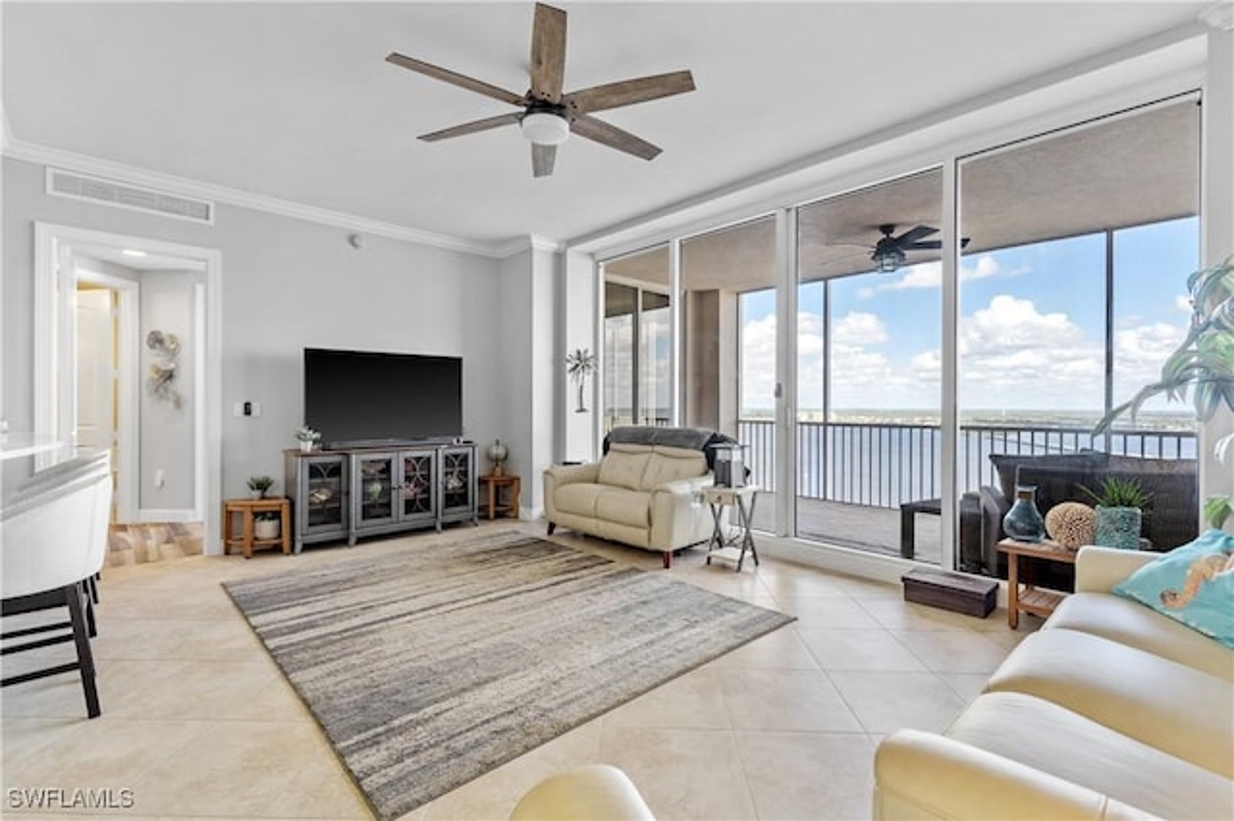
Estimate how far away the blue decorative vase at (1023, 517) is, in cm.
287.7
